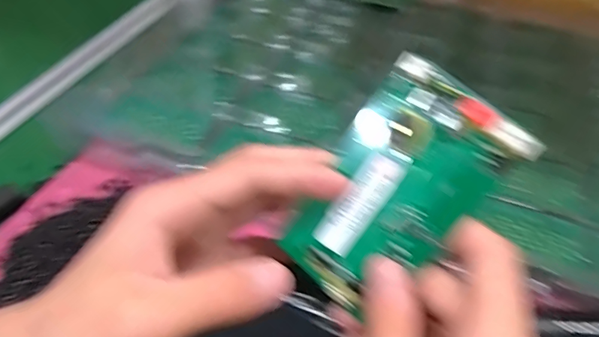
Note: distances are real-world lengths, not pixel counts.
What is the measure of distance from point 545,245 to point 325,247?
0.250 m

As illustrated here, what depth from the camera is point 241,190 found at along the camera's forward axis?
0.636 feet

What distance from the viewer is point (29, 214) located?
420mm

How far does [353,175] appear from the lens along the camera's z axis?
0.207m

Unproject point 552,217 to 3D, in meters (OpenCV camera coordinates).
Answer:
(0.218, 0.042, 0.401)

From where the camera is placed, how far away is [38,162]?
473 millimetres

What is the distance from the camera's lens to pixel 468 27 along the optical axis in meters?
0.603

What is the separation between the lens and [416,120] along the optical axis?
0.195 metres

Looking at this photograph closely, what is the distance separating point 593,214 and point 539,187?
0.159 ft

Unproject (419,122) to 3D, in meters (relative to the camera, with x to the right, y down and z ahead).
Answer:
(0.050, -0.019, 0.195)

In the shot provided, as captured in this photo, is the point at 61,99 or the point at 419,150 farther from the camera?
the point at 61,99

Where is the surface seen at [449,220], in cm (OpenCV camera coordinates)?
(6.3, 2.2, 19.5)

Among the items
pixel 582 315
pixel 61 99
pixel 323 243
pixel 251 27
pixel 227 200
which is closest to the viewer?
pixel 227 200

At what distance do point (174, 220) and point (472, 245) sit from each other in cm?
11.9

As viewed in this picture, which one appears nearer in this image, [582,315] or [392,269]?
[392,269]

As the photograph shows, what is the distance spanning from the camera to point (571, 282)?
13.67 inches

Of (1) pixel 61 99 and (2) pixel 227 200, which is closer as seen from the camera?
(2) pixel 227 200

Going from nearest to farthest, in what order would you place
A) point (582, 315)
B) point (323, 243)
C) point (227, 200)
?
point (227, 200), point (323, 243), point (582, 315)

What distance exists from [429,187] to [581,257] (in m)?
0.250

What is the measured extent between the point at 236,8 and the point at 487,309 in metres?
0.568

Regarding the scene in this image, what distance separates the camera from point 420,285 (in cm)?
19.4

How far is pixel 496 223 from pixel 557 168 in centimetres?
10.3

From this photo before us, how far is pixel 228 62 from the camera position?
0.610m
